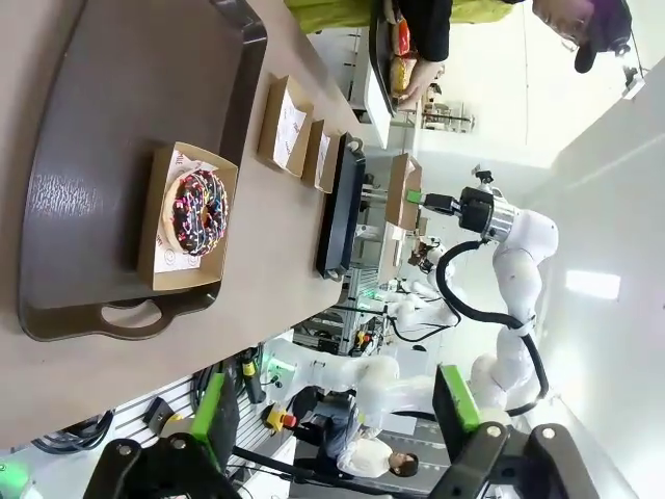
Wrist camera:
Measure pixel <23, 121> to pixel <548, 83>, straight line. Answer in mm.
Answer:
5594 mm
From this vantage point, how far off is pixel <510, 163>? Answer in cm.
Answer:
420.2 cm
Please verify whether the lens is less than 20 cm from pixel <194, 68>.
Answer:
no
